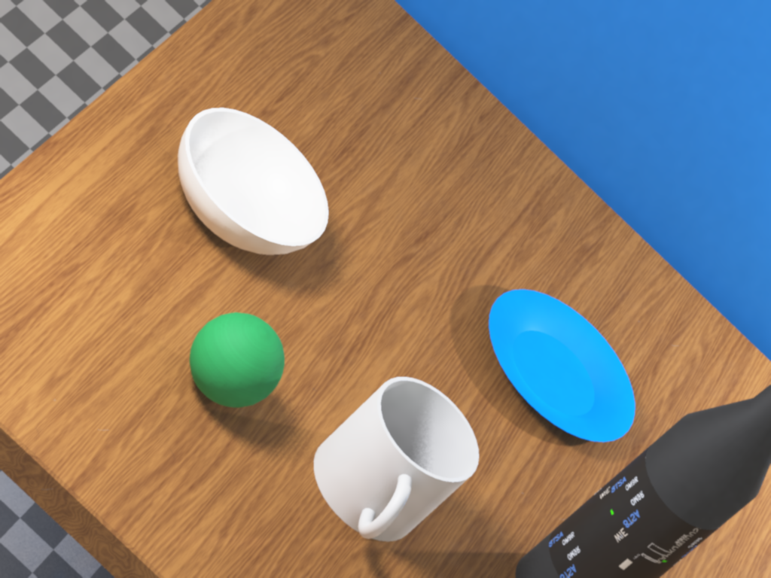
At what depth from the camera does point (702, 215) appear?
104.30 inches

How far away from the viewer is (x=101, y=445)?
2.053m

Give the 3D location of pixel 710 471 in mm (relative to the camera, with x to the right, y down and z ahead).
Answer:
(226, 127, 2124)

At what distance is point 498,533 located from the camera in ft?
7.430

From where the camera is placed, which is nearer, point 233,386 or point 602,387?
point 233,386

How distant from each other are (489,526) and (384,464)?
0.164 meters

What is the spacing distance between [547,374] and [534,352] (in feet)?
0.070

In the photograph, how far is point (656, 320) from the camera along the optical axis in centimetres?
258.1

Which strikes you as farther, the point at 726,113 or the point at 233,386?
the point at 726,113

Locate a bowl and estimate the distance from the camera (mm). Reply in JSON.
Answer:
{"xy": [250, 184], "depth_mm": 2330}

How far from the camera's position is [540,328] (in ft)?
8.058

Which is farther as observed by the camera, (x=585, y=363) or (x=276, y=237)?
(x=585, y=363)

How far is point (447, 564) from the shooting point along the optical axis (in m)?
2.205

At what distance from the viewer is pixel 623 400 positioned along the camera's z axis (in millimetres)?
2452

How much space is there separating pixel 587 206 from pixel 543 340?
0.698ft

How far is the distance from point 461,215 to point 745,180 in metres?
0.278

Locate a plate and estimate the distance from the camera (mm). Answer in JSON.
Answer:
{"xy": [562, 365], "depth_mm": 2445}

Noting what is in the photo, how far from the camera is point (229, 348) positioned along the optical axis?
6.929 feet

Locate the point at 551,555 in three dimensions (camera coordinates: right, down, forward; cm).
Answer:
(12.0, 19.3, 221.6)
